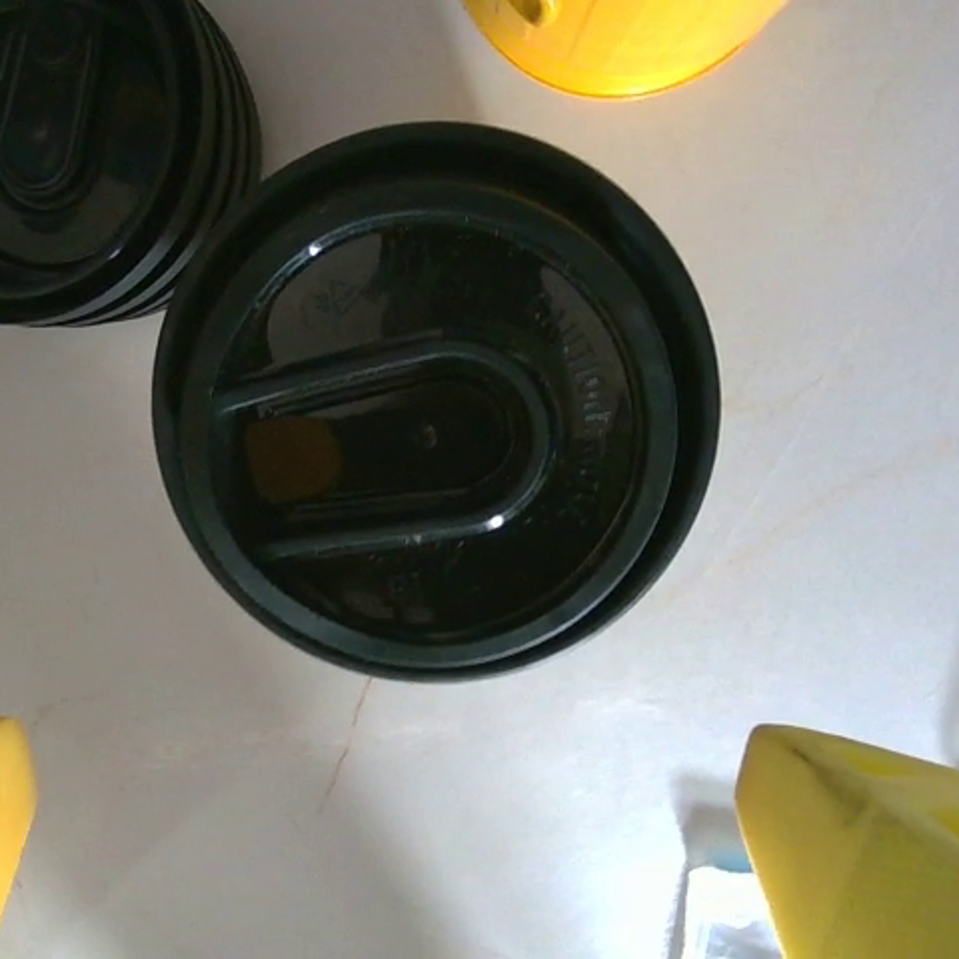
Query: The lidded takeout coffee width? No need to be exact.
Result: about 0.08 m
